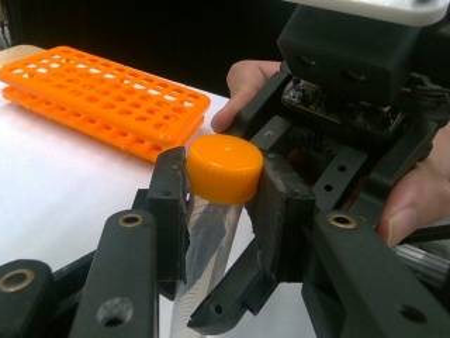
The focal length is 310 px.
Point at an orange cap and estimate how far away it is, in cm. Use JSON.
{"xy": [222, 168], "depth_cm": 9.1}
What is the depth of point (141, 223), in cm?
7.0
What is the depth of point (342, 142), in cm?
12.6
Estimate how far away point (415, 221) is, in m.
0.11
